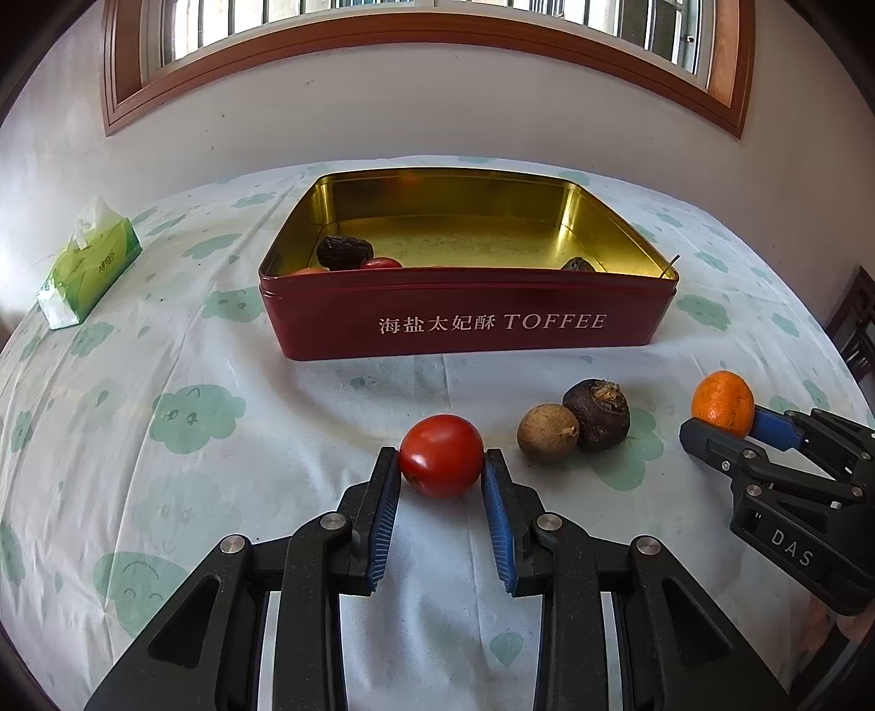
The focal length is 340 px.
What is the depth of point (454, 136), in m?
0.52
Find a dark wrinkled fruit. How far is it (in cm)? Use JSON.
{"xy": [600, 408], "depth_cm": 13.3}
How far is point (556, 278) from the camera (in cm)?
14.8
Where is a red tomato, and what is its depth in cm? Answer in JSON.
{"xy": [442, 450], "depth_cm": 10.8}
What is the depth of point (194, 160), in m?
0.47
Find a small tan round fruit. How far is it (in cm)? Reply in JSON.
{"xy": [548, 430], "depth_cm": 12.4}
